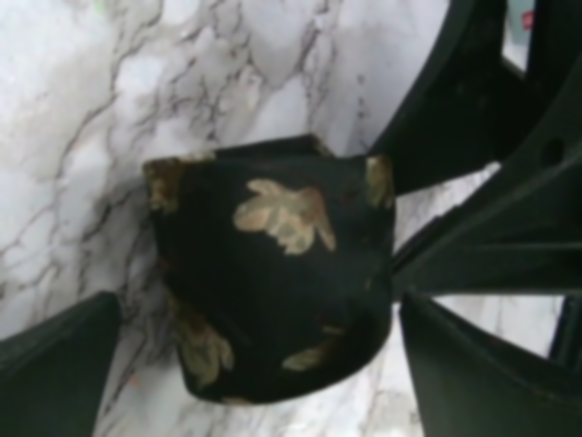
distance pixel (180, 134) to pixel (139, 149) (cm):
1.8
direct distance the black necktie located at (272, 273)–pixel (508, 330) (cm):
27.5
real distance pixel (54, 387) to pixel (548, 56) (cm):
19.4
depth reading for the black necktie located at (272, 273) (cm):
13.2
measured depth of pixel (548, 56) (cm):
18.5
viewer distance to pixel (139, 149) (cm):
17.7
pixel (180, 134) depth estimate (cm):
18.9
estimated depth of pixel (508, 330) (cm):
34.7
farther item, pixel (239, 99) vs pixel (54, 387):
pixel (239, 99)
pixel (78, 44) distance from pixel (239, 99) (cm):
6.7
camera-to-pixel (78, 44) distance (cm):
16.7
